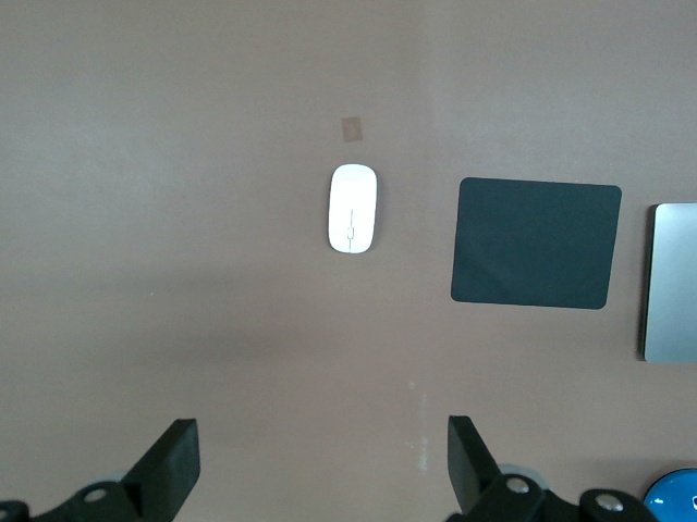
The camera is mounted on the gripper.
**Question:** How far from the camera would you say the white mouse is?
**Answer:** About 52.8 cm.

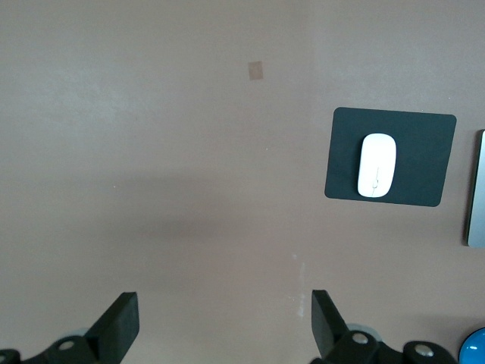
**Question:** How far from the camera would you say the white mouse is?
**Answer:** About 49.6 cm.

